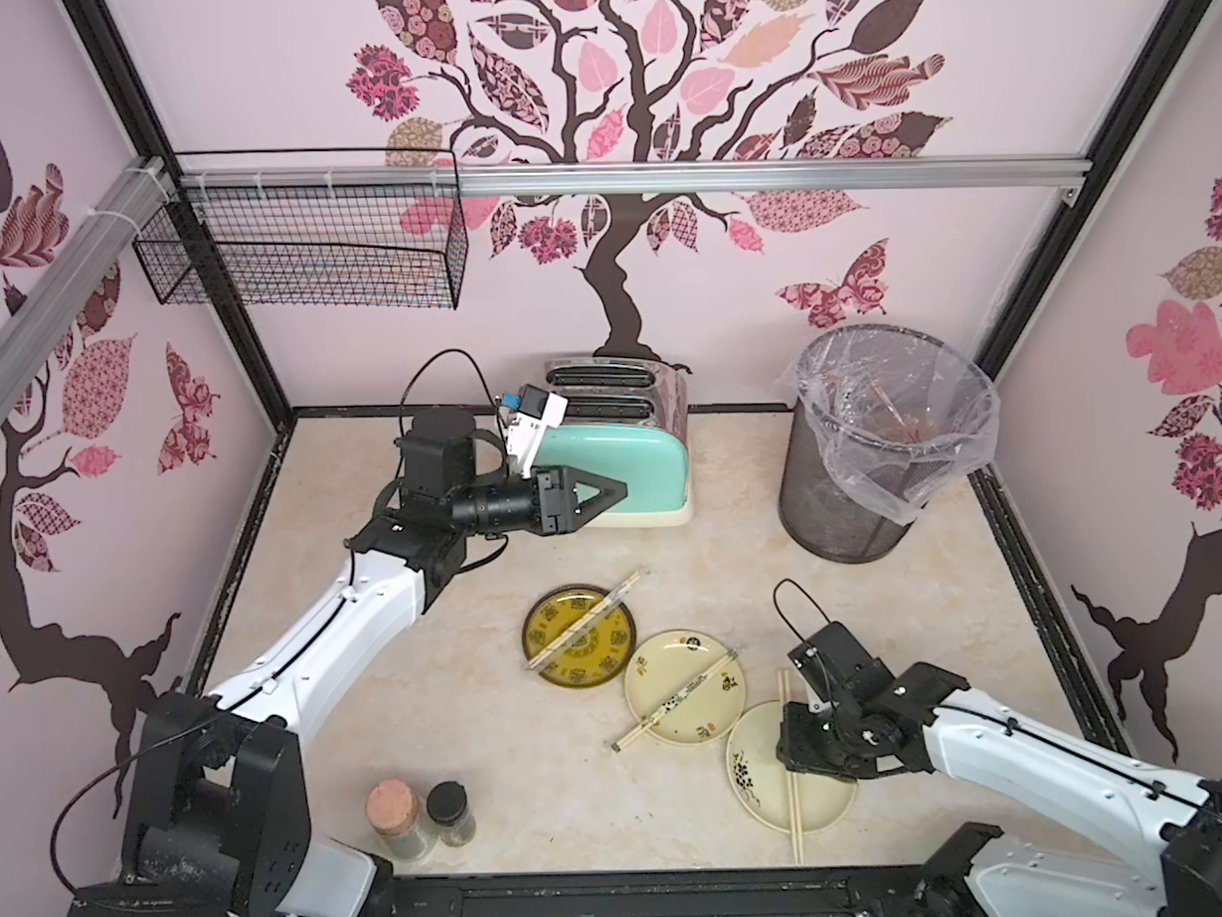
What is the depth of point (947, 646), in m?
0.96
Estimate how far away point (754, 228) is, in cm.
104.2
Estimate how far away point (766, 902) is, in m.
0.78
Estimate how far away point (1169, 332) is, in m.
0.84
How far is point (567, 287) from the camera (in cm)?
110.0
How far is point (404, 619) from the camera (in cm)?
58.4
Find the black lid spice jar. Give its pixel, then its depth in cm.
(447, 807), 73.3 cm
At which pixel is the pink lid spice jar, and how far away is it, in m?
(392, 804), 0.729 m
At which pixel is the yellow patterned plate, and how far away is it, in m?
(600, 656), 0.950 m
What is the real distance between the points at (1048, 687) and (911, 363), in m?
0.45
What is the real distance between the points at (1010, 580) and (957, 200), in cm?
54.3
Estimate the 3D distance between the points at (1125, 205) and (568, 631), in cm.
91.3
